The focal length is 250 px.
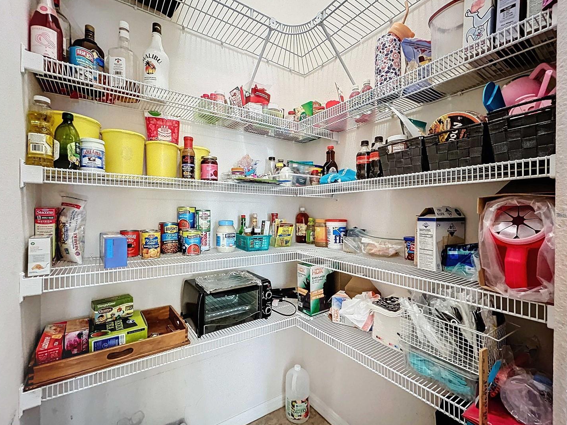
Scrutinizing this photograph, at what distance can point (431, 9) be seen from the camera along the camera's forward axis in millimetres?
1126

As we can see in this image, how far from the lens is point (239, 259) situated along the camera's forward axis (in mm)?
1177

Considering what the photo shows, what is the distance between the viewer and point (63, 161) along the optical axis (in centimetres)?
85

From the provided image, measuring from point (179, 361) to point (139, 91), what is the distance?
1.31 metres

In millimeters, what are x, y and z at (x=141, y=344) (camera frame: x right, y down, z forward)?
(-542, 504, 952)

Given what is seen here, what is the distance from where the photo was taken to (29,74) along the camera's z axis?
0.82 metres

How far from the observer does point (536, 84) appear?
2.34 feet

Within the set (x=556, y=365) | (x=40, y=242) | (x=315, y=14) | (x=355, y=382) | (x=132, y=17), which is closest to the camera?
(x=556, y=365)

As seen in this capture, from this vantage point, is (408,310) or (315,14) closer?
(408,310)

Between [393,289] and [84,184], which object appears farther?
[393,289]

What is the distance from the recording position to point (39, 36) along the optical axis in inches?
31.6

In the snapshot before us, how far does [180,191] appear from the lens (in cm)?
130

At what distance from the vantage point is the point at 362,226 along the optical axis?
1.42 m

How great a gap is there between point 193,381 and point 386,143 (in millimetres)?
1526

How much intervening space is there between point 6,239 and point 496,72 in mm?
1549

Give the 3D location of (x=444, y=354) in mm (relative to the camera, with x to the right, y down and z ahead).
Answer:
(536, 474, 848)

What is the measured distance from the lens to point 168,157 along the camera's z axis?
3.53ft

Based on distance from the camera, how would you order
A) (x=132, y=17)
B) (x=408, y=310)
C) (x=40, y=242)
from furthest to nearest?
(x=132, y=17) → (x=408, y=310) → (x=40, y=242)

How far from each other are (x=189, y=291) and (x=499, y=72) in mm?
1533

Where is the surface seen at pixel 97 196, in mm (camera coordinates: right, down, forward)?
(-815, -68, 1096)

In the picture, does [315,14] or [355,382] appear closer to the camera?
[355,382]

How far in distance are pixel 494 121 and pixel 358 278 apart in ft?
2.99

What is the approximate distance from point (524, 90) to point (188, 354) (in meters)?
1.46
